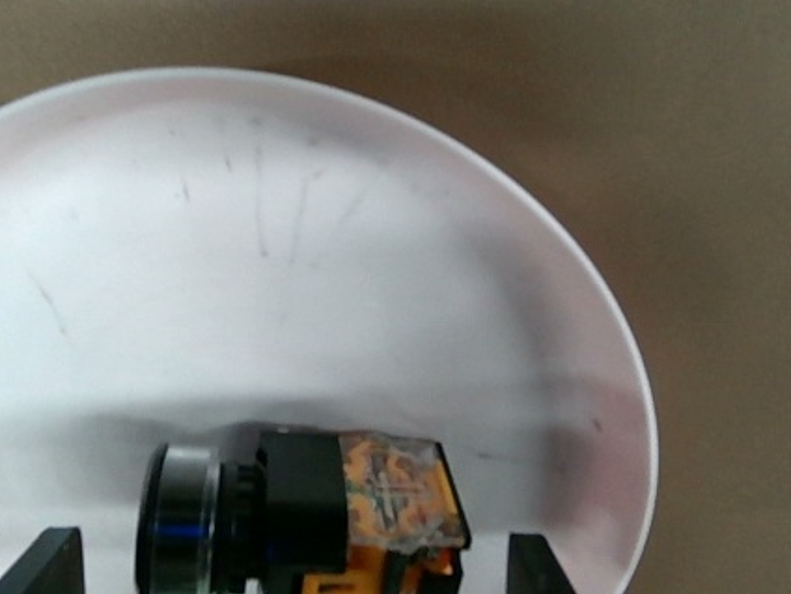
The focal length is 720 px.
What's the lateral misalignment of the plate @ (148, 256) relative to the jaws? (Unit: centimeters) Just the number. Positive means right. -3.3
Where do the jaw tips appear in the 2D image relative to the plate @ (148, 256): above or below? below
